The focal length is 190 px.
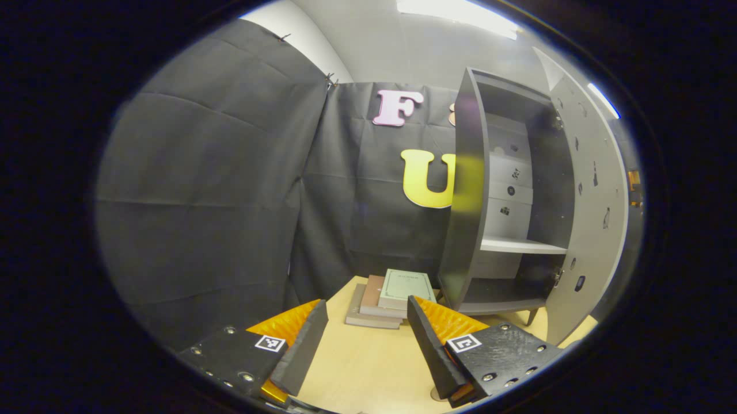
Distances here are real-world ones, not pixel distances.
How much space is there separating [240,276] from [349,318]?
19.44 inches

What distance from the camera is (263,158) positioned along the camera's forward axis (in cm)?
68.1

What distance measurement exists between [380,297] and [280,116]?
0.961m

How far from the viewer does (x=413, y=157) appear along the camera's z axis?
36.01 inches

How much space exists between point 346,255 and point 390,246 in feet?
0.776

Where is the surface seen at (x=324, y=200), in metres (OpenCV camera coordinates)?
(-0.232, -0.051, 0.966)

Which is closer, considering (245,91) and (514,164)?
(245,91)

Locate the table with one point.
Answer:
(368,356)

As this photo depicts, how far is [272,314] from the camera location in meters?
0.720

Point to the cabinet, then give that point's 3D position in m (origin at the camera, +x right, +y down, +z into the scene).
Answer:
(506, 200), at (0.592, -0.038, 0.620)

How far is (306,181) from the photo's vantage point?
0.977 metres

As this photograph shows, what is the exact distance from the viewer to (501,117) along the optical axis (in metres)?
0.622

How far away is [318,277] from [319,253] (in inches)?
6.66

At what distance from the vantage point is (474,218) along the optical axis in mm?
425

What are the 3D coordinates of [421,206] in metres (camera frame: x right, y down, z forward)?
(0.269, -0.015, 0.888)

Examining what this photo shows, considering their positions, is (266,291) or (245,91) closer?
(245,91)

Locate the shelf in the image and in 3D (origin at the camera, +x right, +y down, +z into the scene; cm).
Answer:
(521, 245), at (45.8, 12.6, 39.7)

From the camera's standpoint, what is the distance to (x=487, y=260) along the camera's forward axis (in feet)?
1.927

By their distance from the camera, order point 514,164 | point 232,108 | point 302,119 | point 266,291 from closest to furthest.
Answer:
point 232,108 → point 514,164 → point 266,291 → point 302,119

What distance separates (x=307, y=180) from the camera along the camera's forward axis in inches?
38.46
